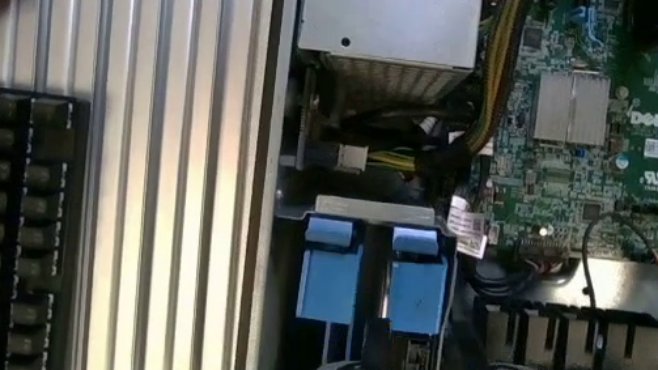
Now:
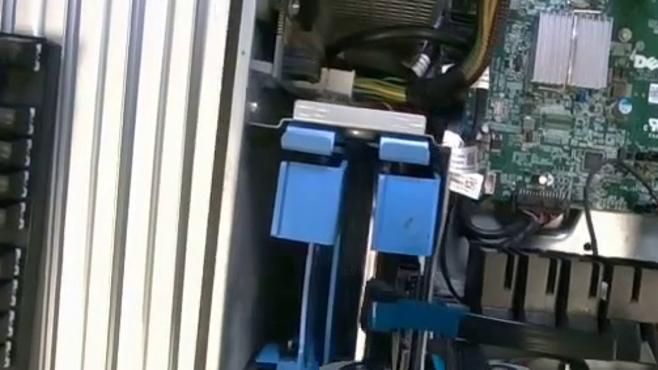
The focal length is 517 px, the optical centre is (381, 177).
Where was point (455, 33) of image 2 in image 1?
[461, 108]
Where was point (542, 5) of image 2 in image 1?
[543, 65]
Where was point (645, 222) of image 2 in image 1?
[641, 269]
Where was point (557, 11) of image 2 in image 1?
[558, 70]
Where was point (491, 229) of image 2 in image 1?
[495, 277]
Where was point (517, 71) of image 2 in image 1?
[519, 127]
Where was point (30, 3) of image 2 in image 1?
[61, 63]
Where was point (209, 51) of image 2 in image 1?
[229, 106]
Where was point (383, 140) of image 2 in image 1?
[396, 231]
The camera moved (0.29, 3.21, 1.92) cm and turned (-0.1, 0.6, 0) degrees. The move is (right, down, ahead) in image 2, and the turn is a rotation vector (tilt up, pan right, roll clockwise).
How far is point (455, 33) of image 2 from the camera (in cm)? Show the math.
In image 1: (461, 108)
Lens distortion: small
Corrected for the turn = (461, 108) rotated by (0.1, -0.6, 0) degrees = (455, 107)
Shift in y = 107 - 33 = 74 px
Pixels from centre = 107 - 177 = -70 px
Depth = (focal length × move down - pixels from centre × move ahead) / shift = (517 × 3.21 - (-70) × 1.92) / 74 = (1659.57 - (-134.4)) / 74 = 1793.97 / 74 = 24.2 cm
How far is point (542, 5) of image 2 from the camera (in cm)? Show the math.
In image 1: (543, 65)
Lens distortion: small
Corrected for the turn = (543, 65) rotated by (0.1, -0.6, 0) degrees = (537, 64)
Shift in y = 64 - 5 = 59 px
Pixels from centre = 64 - 177 = -113 px
Depth = (focal length × move down - pixels from centre × move ahead) / shift = (517 × 3.21 - (-113) × 1.92) / 59 = (1659.57 - (-216.96)) / 59 = 1876.53 / 59 = 31.8 cm
